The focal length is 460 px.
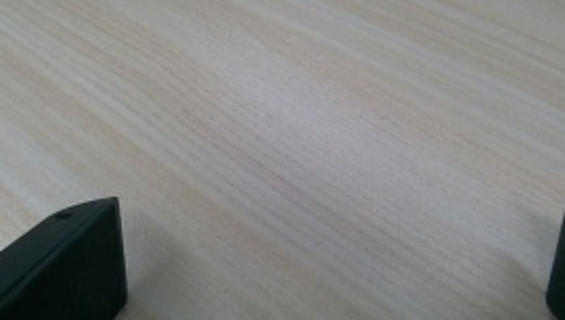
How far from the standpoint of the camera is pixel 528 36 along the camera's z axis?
0.436 feet

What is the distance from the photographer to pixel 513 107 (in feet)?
0.395

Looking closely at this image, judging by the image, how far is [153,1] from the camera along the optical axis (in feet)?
0.467

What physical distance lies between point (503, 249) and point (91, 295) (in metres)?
0.085

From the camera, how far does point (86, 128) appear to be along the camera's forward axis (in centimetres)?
11.9

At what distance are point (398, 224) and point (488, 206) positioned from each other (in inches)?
0.89

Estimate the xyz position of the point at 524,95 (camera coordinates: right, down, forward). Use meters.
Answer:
(0.065, -0.017, 0.122)

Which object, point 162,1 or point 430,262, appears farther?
point 162,1

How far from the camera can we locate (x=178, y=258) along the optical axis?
0.101m

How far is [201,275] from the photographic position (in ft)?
0.325

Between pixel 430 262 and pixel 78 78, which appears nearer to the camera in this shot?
pixel 430 262

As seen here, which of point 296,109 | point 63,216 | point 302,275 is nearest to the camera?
point 63,216

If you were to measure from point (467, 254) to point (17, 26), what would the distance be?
0.140m

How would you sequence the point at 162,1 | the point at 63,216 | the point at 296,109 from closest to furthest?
1. the point at 63,216
2. the point at 296,109
3. the point at 162,1

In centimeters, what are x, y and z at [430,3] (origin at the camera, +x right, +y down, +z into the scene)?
(4.5, -4.8, 14.0)

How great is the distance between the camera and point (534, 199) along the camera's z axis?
0.107m

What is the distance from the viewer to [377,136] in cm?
11.6

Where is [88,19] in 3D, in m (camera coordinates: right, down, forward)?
(-0.058, -0.042, 0.139)

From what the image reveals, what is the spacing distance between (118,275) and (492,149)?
92 mm

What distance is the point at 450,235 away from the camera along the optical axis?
0.338 feet

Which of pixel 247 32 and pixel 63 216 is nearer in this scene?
pixel 63 216

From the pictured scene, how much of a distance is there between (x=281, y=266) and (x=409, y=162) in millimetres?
41

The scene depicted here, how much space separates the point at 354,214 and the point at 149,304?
0.163 feet
